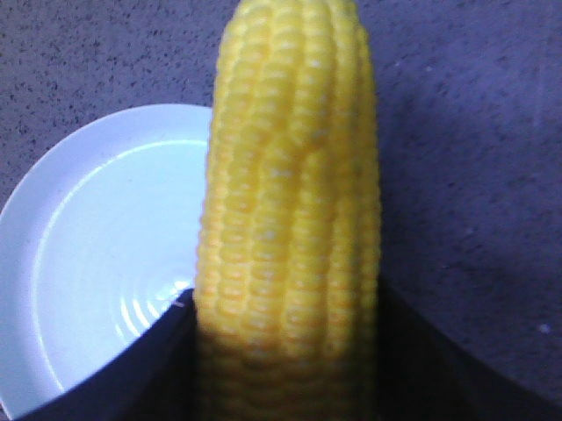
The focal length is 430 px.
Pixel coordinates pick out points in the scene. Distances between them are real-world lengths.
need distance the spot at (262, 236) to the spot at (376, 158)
about 3.3 cm
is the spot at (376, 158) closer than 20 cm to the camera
yes
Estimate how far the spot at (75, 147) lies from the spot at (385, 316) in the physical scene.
about 18.2 cm
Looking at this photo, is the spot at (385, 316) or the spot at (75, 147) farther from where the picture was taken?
the spot at (75, 147)
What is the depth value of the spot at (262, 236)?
about 8.9 cm
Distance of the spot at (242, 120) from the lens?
about 9.3 cm
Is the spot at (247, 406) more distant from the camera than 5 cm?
yes
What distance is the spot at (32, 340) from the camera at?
about 21.7 cm
